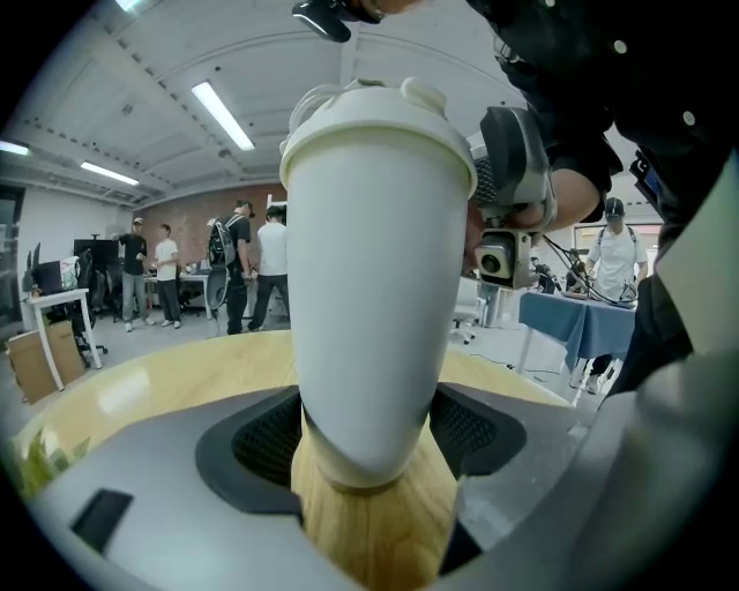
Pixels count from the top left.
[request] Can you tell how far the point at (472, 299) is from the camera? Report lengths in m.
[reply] Maybe 2.354m.
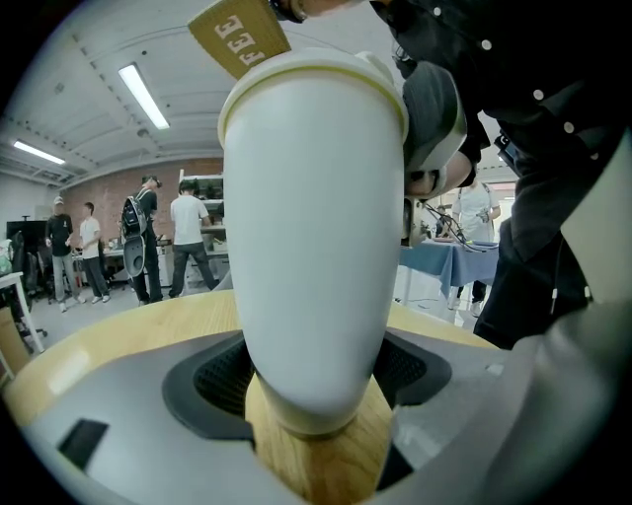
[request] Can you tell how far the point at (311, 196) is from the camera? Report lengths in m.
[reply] Maybe 0.062m.
